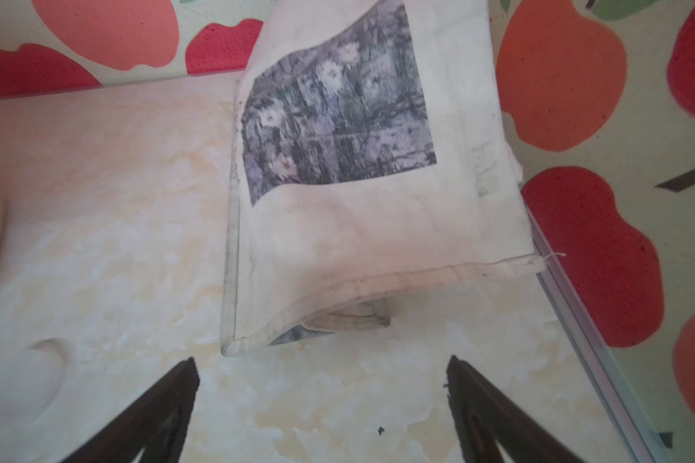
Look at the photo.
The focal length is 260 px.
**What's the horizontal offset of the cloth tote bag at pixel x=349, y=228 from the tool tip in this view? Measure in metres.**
right: 0.019 m

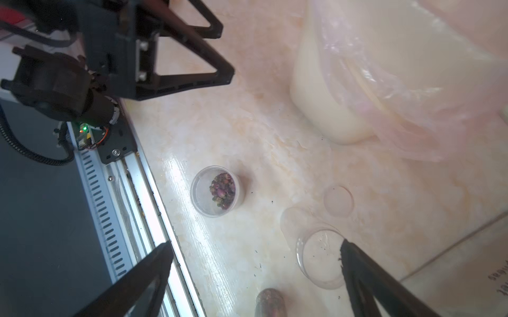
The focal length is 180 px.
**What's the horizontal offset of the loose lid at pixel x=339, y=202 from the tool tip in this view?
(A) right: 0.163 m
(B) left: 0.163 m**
(A) right: 0.163 m

